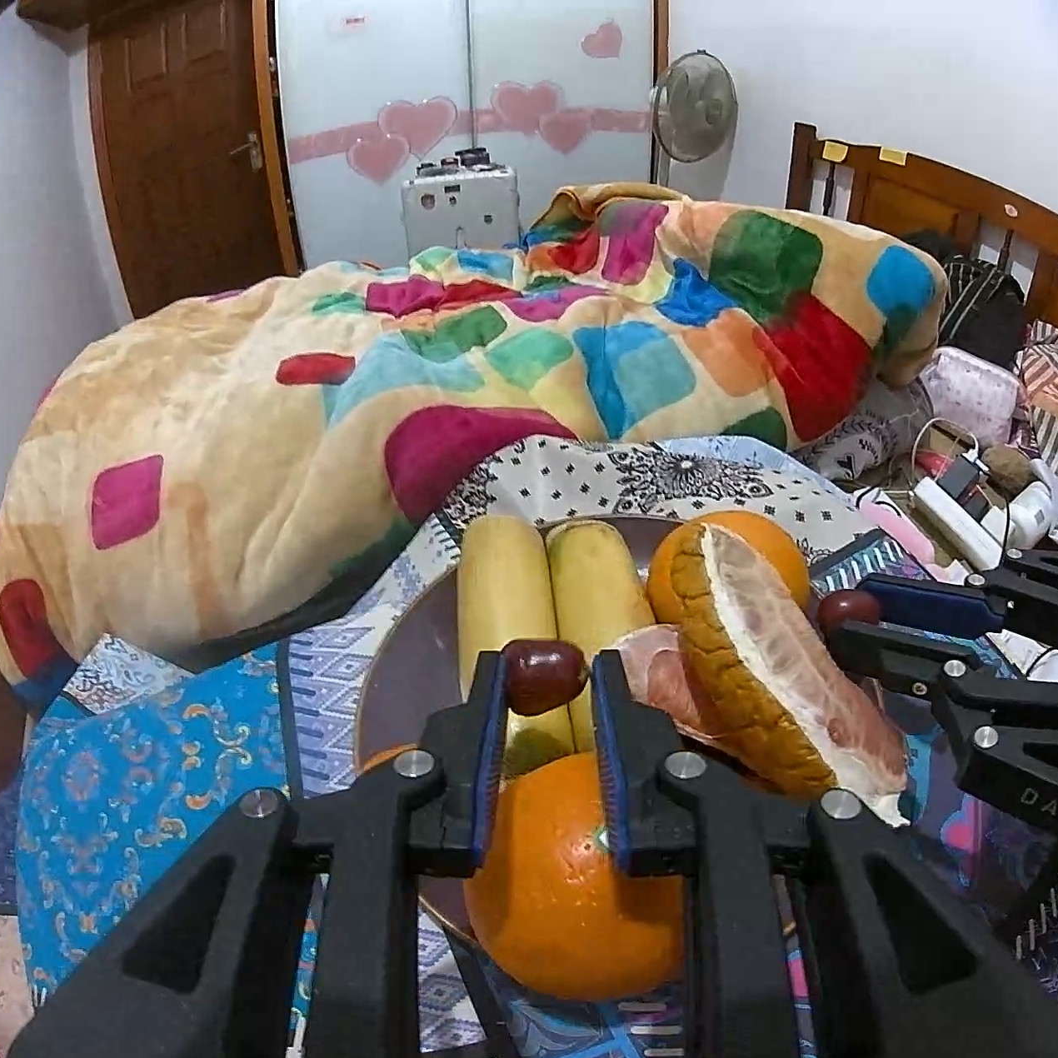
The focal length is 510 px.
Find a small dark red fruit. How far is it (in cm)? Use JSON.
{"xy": [546, 673], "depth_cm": 11.7}
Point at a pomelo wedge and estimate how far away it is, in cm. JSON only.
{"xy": [767, 667], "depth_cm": 12.1}
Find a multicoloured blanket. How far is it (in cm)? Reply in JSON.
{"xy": [467, 367], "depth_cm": 47.3}
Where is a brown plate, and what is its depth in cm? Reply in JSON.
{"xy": [405, 659], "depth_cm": 19.4}
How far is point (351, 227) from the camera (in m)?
1.51
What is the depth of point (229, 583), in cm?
33.8
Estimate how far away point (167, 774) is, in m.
0.16
